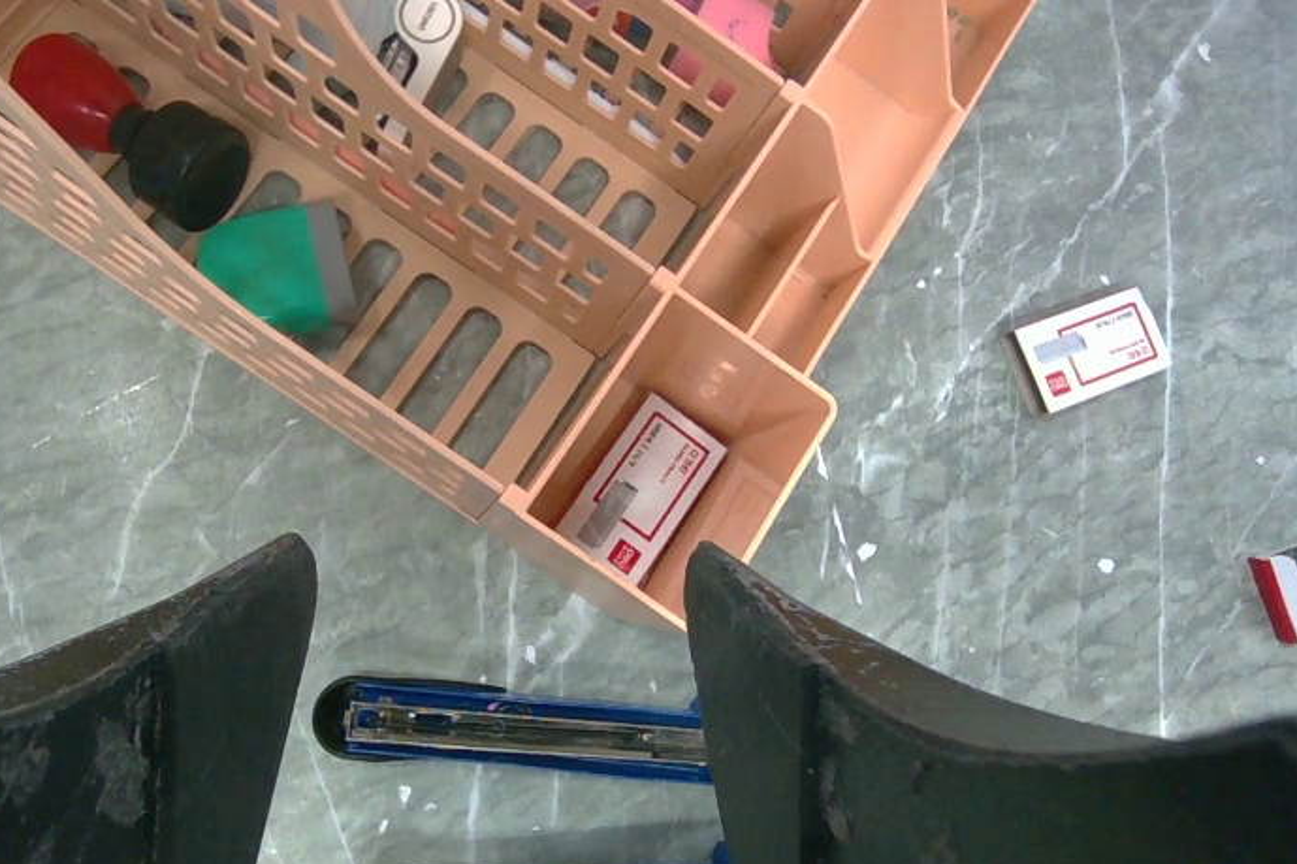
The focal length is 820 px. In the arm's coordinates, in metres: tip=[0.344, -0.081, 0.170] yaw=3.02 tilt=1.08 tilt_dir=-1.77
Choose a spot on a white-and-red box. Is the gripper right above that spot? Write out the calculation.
White-and-red box: pixel (657, 469)
Going straight down, the gripper lands at: (450, 582)
Error right in the image: about 0.076 m
Error up in the image: about 0.043 m
Image right, in the arm's axes = (cos(yaw), sin(yaw)) = (cos(3.02), sin(3.02)) = (-0.993, 0.121)
Image up, in the arm's axes = (-sin(yaw), cos(yaw)) = (-0.121, -0.993)
Move = error right * image right + error up * image up = 0.076 * (-0.993, 0.121) + 0.043 * (-0.121, -0.993) = (-0.081, -0.034) m
New position = tip + move = (0.344, -0.081) + (-0.081, -0.034) = (0.263, -0.115) m
Distance to move = sqrt((-0.081)^2 + (-0.034)^2) = 0.088 m
Lined up (within 0.02 m)? 0.088 >= 0.02, so no
